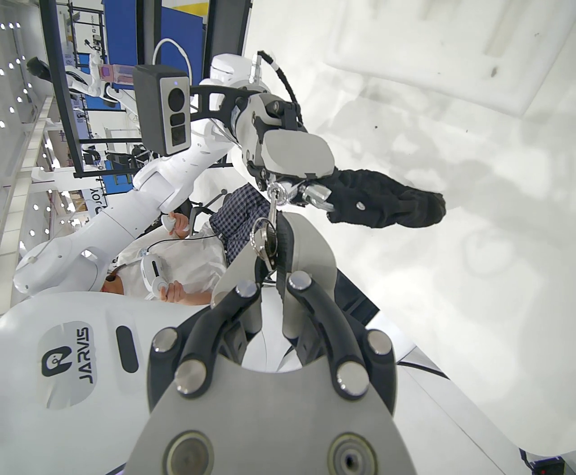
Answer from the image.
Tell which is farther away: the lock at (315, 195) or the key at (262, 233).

The lock.

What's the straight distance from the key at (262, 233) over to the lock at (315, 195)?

~2.7 inches.

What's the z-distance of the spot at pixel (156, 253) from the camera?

~33.8 inches.

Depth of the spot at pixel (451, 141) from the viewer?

~11.3 inches.

